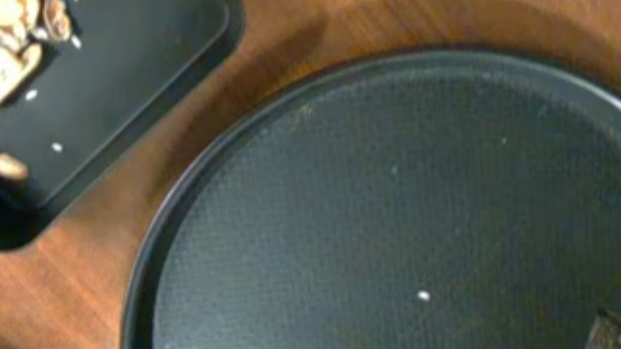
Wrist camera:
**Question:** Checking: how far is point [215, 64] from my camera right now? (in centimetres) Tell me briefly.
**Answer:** I'd estimate 32.9cm.

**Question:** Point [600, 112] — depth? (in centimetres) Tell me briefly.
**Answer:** Close to 35.5cm.

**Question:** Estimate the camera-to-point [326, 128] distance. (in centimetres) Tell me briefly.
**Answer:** The depth is 35.2cm.

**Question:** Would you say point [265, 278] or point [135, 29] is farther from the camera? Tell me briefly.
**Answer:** Point [265, 278] is further.

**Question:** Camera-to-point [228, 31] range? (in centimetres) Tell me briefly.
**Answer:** The depth is 33.1cm.

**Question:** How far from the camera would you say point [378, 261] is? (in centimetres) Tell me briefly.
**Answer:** Looks like 37.9cm.

